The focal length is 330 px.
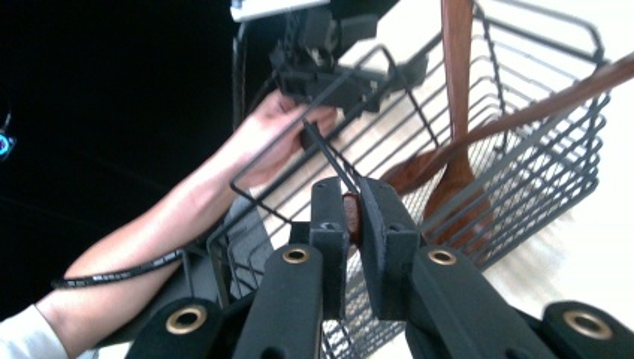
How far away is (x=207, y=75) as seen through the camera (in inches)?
37.06

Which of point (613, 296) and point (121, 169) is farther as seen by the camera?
point (121, 169)

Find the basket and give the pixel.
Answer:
[525,171]

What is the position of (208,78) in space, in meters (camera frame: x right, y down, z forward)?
(-0.316, -0.295, 0.951)

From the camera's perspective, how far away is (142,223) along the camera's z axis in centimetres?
32.4

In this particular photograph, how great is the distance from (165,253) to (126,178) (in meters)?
0.904

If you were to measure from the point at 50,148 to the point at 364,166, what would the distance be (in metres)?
1.022

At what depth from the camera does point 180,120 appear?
1.012 m

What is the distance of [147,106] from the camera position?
0.945 meters

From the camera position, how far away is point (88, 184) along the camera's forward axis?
1034mm

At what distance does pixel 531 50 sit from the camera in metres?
0.277

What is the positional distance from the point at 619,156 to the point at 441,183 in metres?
0.125

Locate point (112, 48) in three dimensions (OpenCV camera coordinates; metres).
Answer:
(-0.511, -0.328, 0.810)

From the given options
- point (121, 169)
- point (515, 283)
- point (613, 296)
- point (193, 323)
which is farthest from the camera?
point (121, 169)

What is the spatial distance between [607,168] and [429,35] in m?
0.214

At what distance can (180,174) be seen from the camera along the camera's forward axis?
1.151 m

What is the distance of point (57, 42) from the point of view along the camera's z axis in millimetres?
764

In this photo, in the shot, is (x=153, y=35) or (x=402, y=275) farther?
(x=153, y=35)
